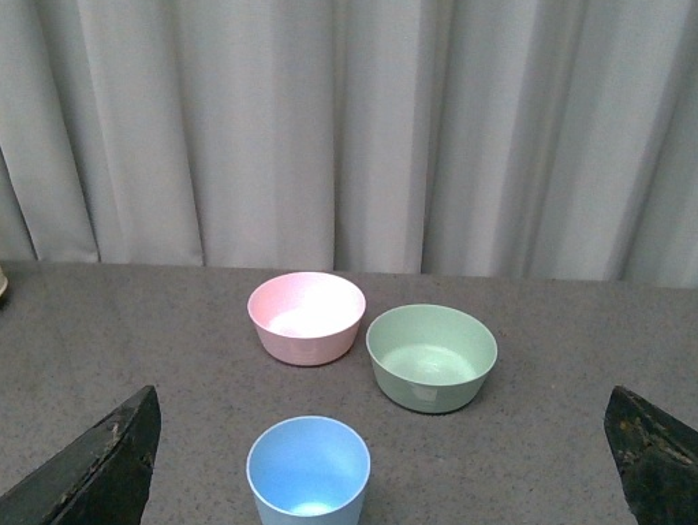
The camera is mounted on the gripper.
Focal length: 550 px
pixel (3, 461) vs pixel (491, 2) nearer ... pixel (3, 461)
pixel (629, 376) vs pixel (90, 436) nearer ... pixel (90, 436)
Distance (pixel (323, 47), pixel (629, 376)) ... 453mm
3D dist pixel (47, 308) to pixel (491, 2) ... 594mm
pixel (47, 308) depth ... 613mm
